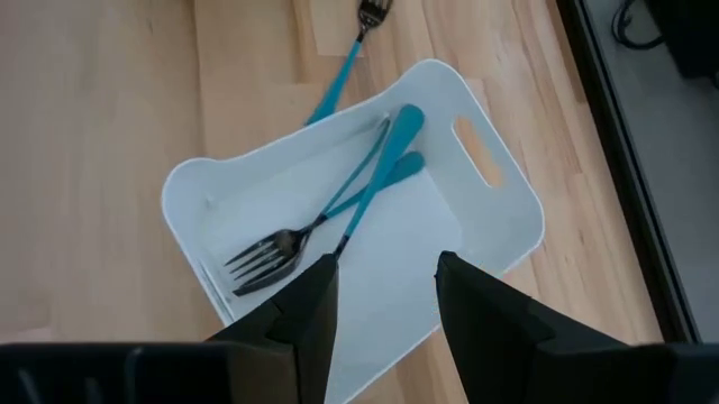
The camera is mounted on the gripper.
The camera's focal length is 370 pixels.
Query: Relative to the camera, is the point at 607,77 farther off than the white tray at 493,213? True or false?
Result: true
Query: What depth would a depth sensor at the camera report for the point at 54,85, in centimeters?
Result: about 23.6 cm
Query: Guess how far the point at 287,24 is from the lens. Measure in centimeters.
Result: about 30.1 cm
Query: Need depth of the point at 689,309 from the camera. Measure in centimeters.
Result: about 34.4 cm
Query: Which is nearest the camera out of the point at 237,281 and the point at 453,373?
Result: the point at 237,281
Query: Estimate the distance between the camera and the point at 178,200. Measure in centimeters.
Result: about 18.1 cm
